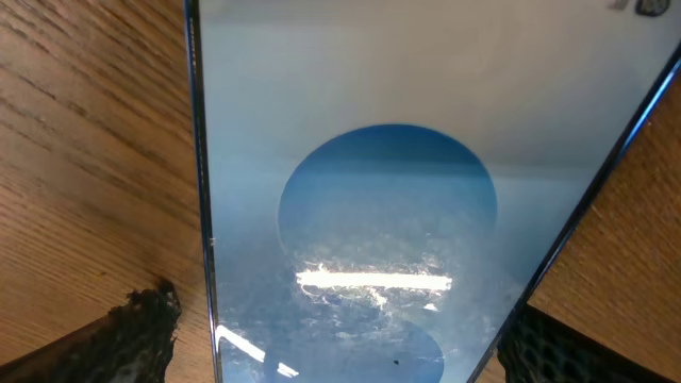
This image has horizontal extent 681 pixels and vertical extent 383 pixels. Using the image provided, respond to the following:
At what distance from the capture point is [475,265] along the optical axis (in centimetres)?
8.2

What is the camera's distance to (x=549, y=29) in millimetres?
58

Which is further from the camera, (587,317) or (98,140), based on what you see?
(587,317)

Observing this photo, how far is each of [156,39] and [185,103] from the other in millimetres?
12

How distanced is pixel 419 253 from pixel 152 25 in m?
0.071

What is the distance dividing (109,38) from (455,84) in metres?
0.064

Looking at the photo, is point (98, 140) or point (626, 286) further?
point (626, 286)

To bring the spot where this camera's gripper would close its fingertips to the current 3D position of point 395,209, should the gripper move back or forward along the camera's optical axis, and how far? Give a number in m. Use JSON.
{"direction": "back", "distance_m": 0.020}

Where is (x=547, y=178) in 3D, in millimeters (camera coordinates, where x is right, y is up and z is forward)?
(43, 3, 72)

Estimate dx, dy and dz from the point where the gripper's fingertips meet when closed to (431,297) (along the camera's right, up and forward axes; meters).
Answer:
(0.024, 0.007, -0.008)

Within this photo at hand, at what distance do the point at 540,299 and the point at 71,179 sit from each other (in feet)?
0.405

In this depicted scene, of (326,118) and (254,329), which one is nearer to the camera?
(326,118)

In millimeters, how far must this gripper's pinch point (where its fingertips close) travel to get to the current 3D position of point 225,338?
33

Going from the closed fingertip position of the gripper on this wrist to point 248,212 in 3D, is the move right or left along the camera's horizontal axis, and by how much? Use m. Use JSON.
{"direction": "left", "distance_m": 0.020}

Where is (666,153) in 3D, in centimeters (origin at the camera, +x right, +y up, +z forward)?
(7.0, 0.8, 7.3)

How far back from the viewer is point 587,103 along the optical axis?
64mm

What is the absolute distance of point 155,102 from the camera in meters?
0.068

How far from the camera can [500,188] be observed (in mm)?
73

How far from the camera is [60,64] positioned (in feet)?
0.212

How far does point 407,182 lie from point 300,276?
0.116ft

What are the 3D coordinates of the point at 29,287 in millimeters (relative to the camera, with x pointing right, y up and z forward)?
(-87, -27, 95)

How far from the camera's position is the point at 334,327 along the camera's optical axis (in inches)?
3.69

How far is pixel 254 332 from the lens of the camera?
9.6 cm

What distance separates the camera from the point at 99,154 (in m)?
0.074
